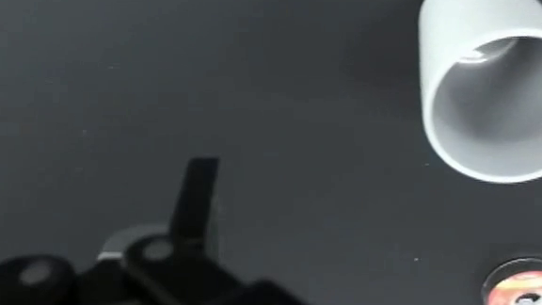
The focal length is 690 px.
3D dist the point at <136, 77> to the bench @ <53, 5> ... 7.6 centimetres.
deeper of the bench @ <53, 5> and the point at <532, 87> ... The bench @ <53, 5>.
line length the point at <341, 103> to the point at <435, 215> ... 12.2 centimetres.
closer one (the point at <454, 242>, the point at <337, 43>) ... The point at <337, 43>.
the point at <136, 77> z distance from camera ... 50.0 centimetres.
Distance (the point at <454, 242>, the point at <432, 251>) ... 2.0 centimetres.
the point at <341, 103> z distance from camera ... 49.1 centimetres.
